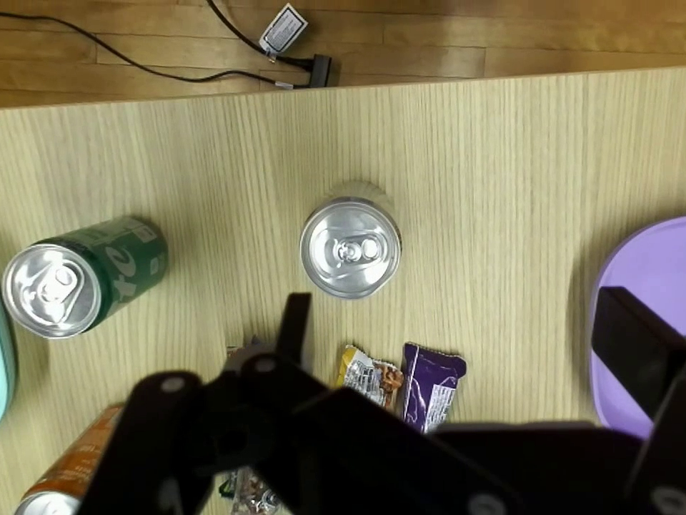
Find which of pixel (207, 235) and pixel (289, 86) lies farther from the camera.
Pixel (289, 86).
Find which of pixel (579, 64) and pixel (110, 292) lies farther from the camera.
Pixel (579, 64).
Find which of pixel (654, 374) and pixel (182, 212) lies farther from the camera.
Pixel (182, 212).
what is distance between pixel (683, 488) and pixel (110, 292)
29.0 cm.
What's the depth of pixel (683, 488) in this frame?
7.0 cm.
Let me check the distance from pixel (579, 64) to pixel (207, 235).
97.1 cm.
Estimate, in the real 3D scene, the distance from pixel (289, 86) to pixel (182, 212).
77.1 cm.
